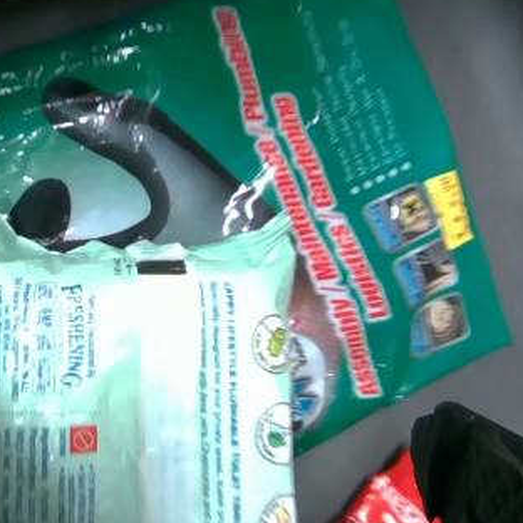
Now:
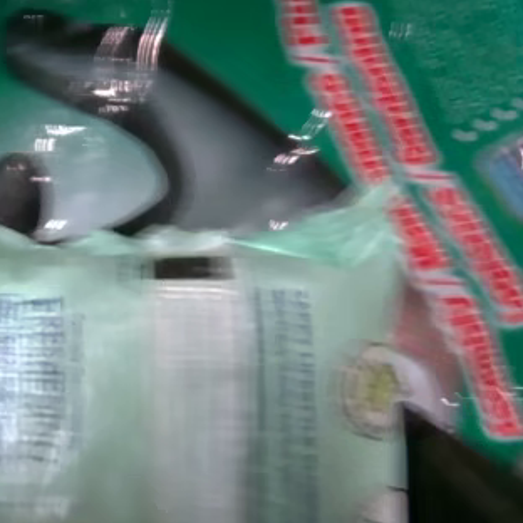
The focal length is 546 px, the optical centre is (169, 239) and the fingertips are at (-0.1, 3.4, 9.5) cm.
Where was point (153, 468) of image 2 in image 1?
[140, 390]
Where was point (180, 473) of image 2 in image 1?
[156, 393]
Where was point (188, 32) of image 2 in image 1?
[173, 105]
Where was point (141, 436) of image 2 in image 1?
[132, 371]
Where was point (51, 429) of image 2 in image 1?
[75, 366]
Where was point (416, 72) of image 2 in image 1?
[322, 145]
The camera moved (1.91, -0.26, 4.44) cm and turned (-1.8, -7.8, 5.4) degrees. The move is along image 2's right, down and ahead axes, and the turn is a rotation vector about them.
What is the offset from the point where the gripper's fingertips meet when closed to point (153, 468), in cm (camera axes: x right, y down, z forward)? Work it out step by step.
In image 1: (140, 390)
Lens distortion: small
Without the rotation = (140, 390) rotated by (1.8, 7.8, -5.4) degrees = (228, 371)
Disparity in y = 371 - 468 = -97 px
Pixels from centre = 371 - 239 = 132 px
Depth = (focal length * move down - pixels from centre * move ahead) / disparity = (546 * (-0.26) - 132 * 4.44) / (-97) = (-141.96 - 586.08) / (-97) = -728.04 / (-97) = 7.5 cm
Right of the camera = (x - centre x) * depth / focal length = (153 - 169) * 7.5 / 546 = -0.2 cm
Down from the camera = (y - centre y) * depth / focal length = (468 - 239) * 7.5 / 546 = 3.1 cm
From the fingertips = (right, down, depth) - fingertips = (-0.2, 3.1, 7.5) - (-0.1, 3.4, 9.5) = (-0.1, -0.3, -2.0) cm
Is that point where the fingertips would close? maybe
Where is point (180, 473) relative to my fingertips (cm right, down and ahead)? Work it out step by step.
In image 1: (156, 393)
Lens distortion: small
Without the rotation = (156, 393) rotated by (1.8, 7.8, -5.4) degrees = (244, 373)
Disparity in y = 373 - 473 = -100 px
Pixels from centre = 373 - 239 = 134 px
Depth = (focal length * move down - pixels from centre * move ahead) / disparity = (546 * (-0.26) - 134 * 4.44) / (-100) = (-141.96 - 594.96) / (-100) = -736.92 / (-100) = 7.4 cm
Right of the camera = (x - centre x) * depth / focal length = (180 - 169) * 7.4 / 546 = 0.1 cm
Down from the camera = (y - centre y) * depth / focal length = (473 - 239) * 7.4 / 546 = 3.2 cm
From the fingertips = (right, down, depth) - fingertips = (0.1, 3.2, 7.4) - (-0.1, 3.4, 9.5) = (0.2, -0.2, -2.1) cm
Is that point where the fingertips would close? maybe
